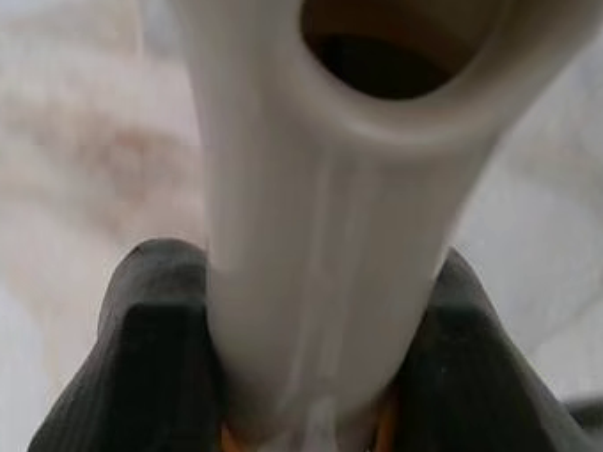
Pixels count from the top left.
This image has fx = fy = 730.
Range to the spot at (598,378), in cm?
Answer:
roughly 66.4 centimetres
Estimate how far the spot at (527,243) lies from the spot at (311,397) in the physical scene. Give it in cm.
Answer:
roughly 64.5 centimetres
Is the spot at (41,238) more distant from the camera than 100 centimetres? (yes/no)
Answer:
no
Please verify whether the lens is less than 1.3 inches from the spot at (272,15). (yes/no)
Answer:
no
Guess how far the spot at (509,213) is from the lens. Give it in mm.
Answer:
roughly 685 millimetres
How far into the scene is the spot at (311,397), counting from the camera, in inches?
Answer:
roughly 2.7 inches
